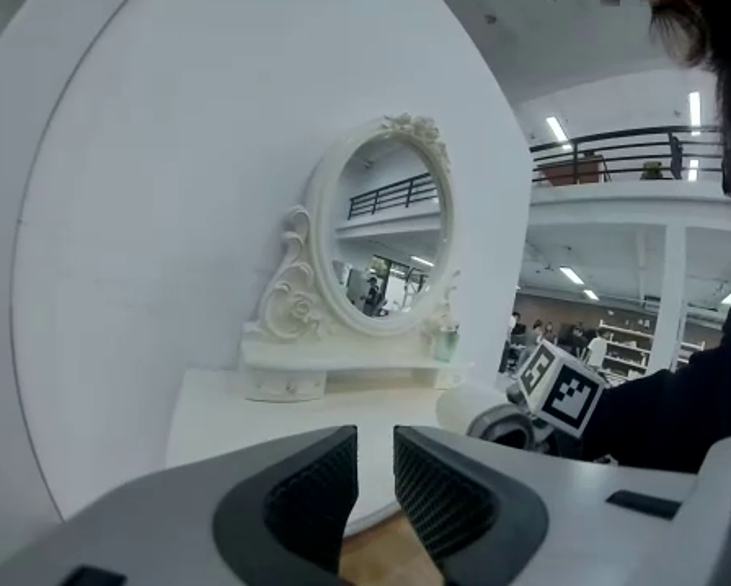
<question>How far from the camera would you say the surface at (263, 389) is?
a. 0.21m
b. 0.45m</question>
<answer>b.</answer>
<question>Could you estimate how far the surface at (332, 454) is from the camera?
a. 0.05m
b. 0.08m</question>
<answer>b.</answer>
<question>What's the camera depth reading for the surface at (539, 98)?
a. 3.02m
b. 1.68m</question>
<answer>a.</answer>
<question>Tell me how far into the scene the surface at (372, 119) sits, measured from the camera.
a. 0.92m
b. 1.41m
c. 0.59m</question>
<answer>c.</answer>
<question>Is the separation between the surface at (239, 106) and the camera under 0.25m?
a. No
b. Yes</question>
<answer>a.</answer>
